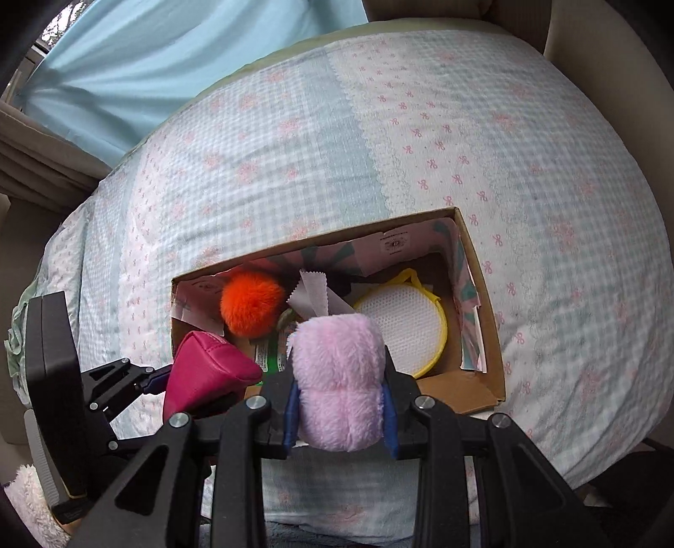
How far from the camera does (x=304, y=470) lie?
27.7 cm

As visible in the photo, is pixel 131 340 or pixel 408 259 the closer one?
pixel 408 259

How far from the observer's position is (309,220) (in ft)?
1.125

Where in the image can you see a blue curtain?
[169, 55]

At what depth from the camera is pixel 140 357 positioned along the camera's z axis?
1.302 feet

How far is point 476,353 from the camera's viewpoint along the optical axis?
20.5 cm

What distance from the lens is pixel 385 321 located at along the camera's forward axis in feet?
0.883

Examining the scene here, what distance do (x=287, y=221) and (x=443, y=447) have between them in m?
0.339

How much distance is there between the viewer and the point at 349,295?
0.296 meters

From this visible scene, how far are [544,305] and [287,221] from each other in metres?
0.359

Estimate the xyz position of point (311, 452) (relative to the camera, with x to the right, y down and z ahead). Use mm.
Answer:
(-33, 209, 281)

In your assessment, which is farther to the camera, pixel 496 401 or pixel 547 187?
pixel 547 187

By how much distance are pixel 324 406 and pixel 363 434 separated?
1.8cm

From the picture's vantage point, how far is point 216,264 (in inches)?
9.93

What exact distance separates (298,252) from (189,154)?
44.7cm

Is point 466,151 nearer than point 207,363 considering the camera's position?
No

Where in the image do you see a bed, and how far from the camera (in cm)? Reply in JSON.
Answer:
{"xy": [442, 139], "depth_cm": 30.8}

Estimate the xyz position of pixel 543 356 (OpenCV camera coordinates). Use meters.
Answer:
(0.246, 0.082, 0.228)

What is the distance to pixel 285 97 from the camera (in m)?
0.401
